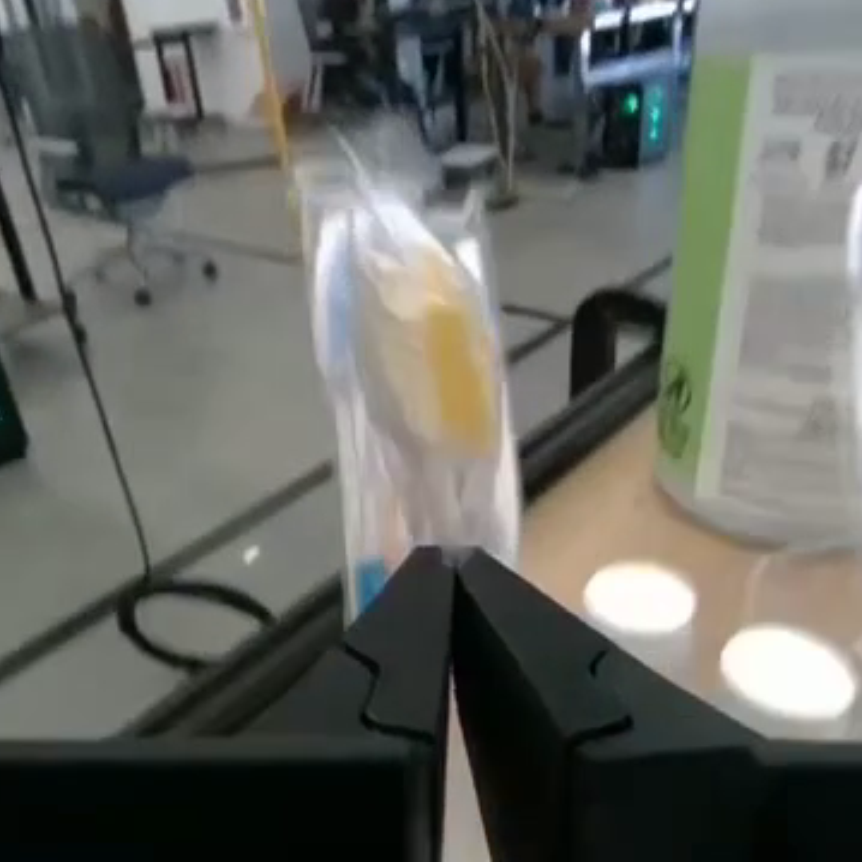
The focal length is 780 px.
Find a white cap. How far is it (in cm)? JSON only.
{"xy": [639, 596], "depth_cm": 16.0}
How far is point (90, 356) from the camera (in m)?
2.799
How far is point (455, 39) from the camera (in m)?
4.331
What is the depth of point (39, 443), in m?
2.271
